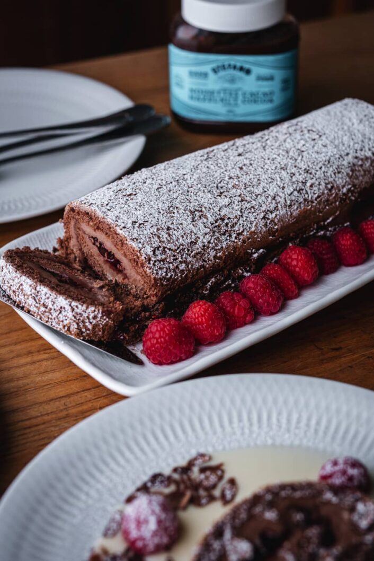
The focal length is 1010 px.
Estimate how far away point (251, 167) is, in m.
0.489
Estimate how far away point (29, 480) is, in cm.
36.3
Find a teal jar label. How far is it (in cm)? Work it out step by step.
Pixel: (232, 85)
Opposite edges: (170, 83), (295, 88)
Span in the image = √((295 − 170)² + (88 − 83)²) = 125 px
Physical span ≈ 7.3 cm
Depth = focal length × physical span ÷ span in the image = 1010 × 7.3 ÷ 125 = 59.0 cm
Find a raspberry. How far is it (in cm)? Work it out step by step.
Pixel: (150, 524)
Opposite edges: (147, 494), (152, 553)
Span in the image = √((152 − 147)² + (553 − 494)²) = 59 px
Physical span ≈ 2.1 cm
Depth = focal length × physical span ÷ span in the image = 1010 × 2.1 ÷ 59 = 35.9 cm
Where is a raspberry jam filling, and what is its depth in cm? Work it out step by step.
Pixel: (106, 254)
Opposite edges: (89, 235), (122, 271)
Span in the image = √((122 − 89)² + (271 − 235)²) = 49 px
Physical span ≈ 2.2 cm
Depth = focal length × physical span ÷ span in the image = 1010 × 2.2 ÷ 49 = 45.3 cm
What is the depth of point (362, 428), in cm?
38.4
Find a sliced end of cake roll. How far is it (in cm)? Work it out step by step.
Pixel: (107, 256)
Opposite edges: (64, 212), (154, 302)
Span in the image = √((154 − 64)² + (302 − 212)²) = 127 px
Physical span ≈ 5.8 cm
Depth = focal length × physical span ÷ span in the image = 1010 × 5.8 ÷ 127 = 46.1 cm
